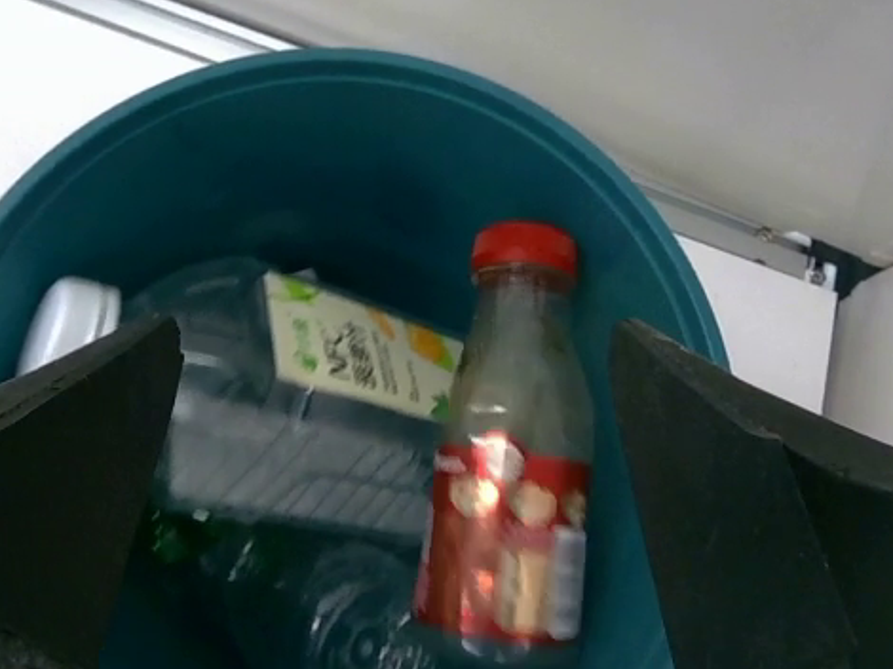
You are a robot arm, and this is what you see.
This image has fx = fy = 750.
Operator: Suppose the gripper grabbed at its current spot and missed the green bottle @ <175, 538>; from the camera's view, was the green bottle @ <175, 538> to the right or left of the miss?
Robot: left
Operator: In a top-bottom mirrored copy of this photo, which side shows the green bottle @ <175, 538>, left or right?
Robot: left
